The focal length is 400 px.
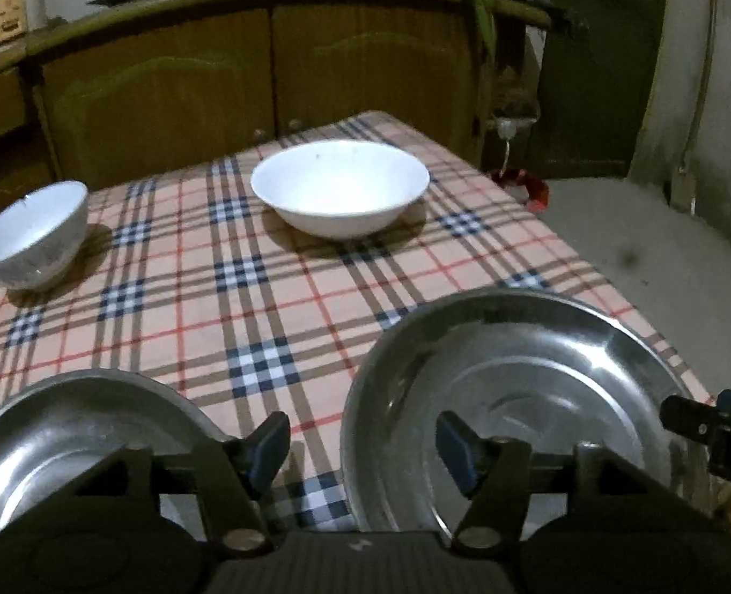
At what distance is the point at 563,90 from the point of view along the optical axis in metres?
1.321

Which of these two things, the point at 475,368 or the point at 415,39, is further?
the point at 415,39

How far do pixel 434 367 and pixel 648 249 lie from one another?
1.510m

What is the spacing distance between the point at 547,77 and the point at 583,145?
0.448 metres

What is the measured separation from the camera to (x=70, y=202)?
30.4 centimetres

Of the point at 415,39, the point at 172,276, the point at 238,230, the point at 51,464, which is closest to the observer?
the point at 51,464

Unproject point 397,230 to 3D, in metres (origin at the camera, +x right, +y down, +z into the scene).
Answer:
(0.029, -0.060, 0.359)

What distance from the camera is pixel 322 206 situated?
38.0 centimetres

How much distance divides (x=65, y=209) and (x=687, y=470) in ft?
1.747

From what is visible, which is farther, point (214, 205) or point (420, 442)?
point (214, 205)

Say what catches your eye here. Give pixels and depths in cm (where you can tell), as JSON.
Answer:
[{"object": "larger steel plate", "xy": [526, 371], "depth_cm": 22.9}, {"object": "smaller steel plate", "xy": [58, 439], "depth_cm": 17.5}, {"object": "wide white ceramic bowl", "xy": [340, 187], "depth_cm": 39.1}, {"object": "small deep white bowl", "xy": [31, 237]}]

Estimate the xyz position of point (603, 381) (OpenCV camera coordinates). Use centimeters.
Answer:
(15.1, 5.1, 21.7)

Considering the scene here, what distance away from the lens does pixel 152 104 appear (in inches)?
20.15

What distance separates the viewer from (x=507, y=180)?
3.433ft

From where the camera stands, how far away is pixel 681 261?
4.038ft

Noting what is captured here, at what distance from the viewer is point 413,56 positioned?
23.59 inches

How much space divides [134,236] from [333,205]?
203 mm

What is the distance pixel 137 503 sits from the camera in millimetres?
59
